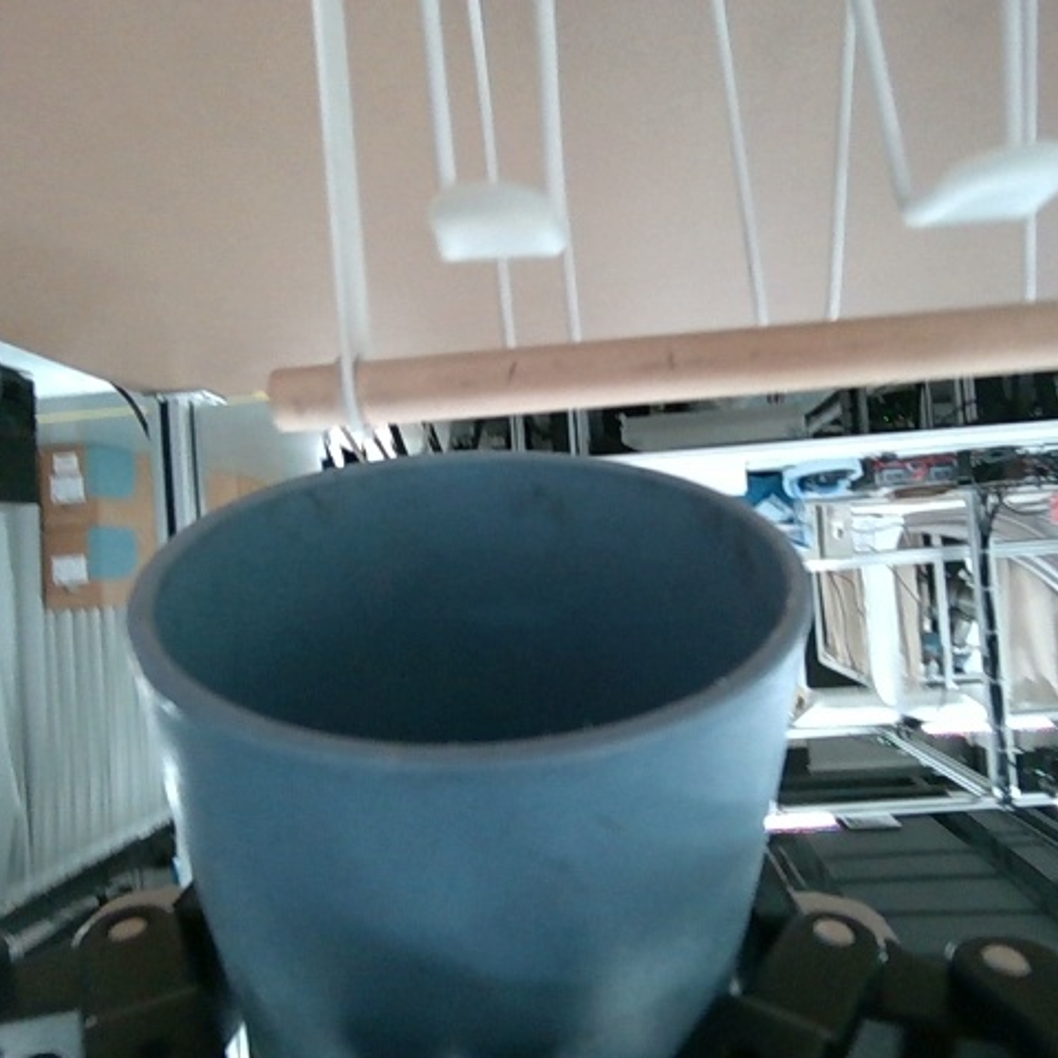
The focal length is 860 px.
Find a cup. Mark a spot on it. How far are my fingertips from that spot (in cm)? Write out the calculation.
Where the fingertips would meet: pixel (502, 861), depth ≈ 16.4 cm
Cup: pixel (472, 695), depth ≈ 13.1 cm
Ahead = object depth - fingertip depth = 13.1 - 16.4 = -3.3 cm
Right of the fingertips ≈ -0.2 cm
Down from the fingertips ≈ -3.8 cm
Distance = sqrt(ahead^2 + right^2 + down^2) = sqrt((-3.3)^2 + (-0.2)^2 + (-3.8)^2) = 5.0 cm
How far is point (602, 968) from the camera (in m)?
0.076
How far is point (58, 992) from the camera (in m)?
0.096
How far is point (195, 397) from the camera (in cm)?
86.8
